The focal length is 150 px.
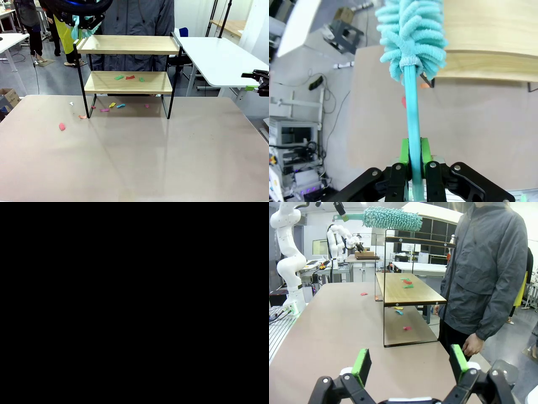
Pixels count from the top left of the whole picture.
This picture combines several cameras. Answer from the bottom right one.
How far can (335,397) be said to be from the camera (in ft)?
0.283

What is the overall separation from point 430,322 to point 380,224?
200.9 cm

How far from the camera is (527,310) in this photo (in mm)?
3113

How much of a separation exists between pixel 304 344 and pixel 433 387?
453mm

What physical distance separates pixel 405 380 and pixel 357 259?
253.8 centimetres

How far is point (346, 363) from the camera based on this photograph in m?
0.409

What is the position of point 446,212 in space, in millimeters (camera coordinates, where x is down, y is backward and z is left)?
(-4465, -5991, -2020)

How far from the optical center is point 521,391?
41.71 inches

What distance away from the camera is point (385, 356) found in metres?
0.454

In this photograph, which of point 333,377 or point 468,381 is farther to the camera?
point 333,377

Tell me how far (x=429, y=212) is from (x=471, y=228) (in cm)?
671.6

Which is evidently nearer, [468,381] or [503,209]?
[468,381]

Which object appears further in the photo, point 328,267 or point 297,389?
point 328,267

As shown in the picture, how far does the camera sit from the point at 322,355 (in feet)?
1.391

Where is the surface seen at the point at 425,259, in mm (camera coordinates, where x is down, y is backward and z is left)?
(-1834, -5580, -818)

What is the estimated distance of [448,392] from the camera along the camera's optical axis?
34.0 centimetres

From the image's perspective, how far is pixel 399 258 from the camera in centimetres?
582.4
